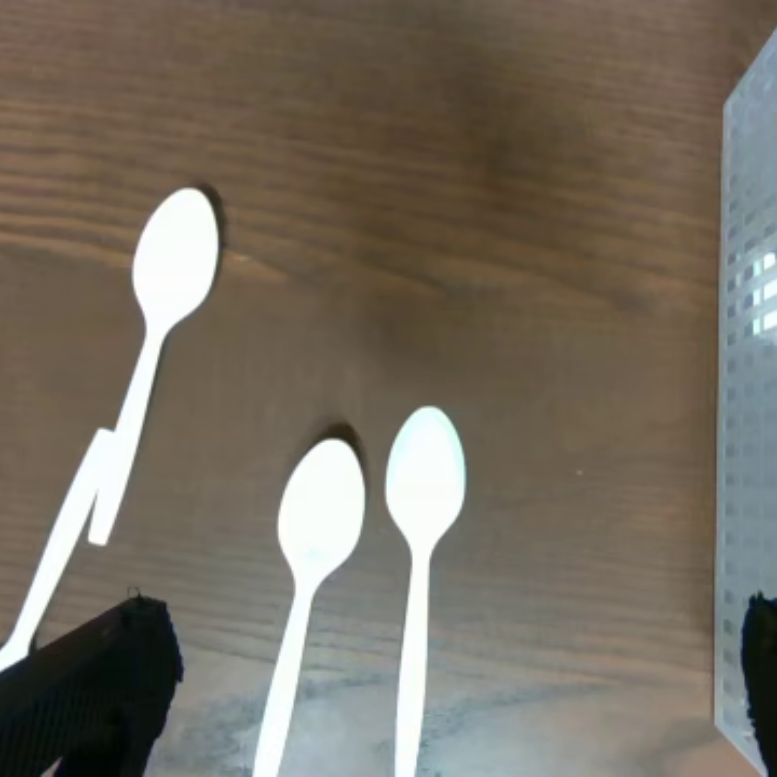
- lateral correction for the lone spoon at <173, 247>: left
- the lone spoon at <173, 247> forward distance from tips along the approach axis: 0.25 metres
